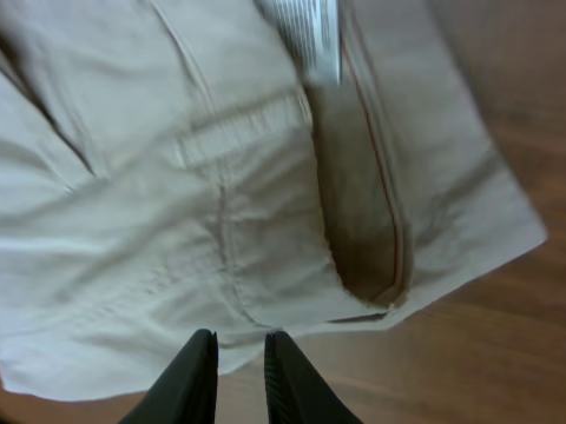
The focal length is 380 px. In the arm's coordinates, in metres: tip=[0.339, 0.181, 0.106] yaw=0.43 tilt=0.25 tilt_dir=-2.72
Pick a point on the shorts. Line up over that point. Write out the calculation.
Shorts: pixel (160, 201)
Going straight down, the gripper lands at: (296, 189)
Error right in the image: about -0.076 m
Error up in the image: about -0.015 m
Image right, in the arm's axes = (cos(yaw), sin(yaw)) = (cos(0.43), sin(0.43)) = (0.909, 0.417)
Image up, in the arm's axes = (-sin(yaw), cos(yaw)) = (-0.417, 0.909)
Move = error right * image right + error up * image up = -0.076 * (0.909, 0.417) + (-0.015) * (-0.417, 0.909) = (-0.063, -0.045) m
New position = tip + move = (0.339, 0.181) + (-0.063, -0.045) = (0.276, 0.136) m
Length of the move = sqrt((-0.063)^2 + (-0.045)^2) = 0.077 m
Lined up before moving (within 0.02 m)? 0.077 >= 0.02, so no
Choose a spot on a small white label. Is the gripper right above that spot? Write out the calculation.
Small white label: pixel (308, 34)
Going straight down, the gripper lands at: (296, 189)
Error right in the image: about 0.000 m
Error up in the image: about 0.072 m
Image right, in the arm's axes = (cos(yaw), sin(yaw)) = (cos(0.43), sin(0.43)) = (0.909, 0.417)
Image up, in the arm's axes = (-sin(yaw), cos(yaw)) = (-0.417, 0.909)
Move = error right * image right + error up * image up = 0.000 * (0.909, 0.417) + 0.072 * (-0.417, 0.909) = (-0.030, 0.065) m
New position = tip + move = (0.339, 0.181) + (-0.030, 0.065) = (0.309, 0.246) m
Length of the move = sqrt((-0.030)^2 + 0.065^2) = 0.072 m
Lined up (within 0.02 m)? 0.072 >= 0.02, so no
